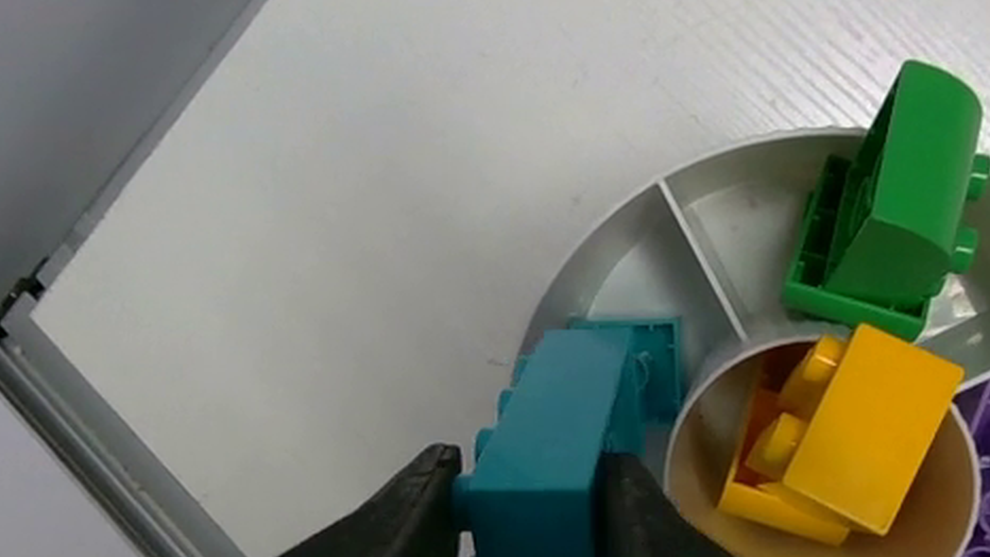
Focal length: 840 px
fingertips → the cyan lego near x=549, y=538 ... 0.9 inches
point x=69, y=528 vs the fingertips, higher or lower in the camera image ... lower
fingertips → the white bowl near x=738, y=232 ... 5.4 inches
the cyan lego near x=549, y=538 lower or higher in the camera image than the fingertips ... lower
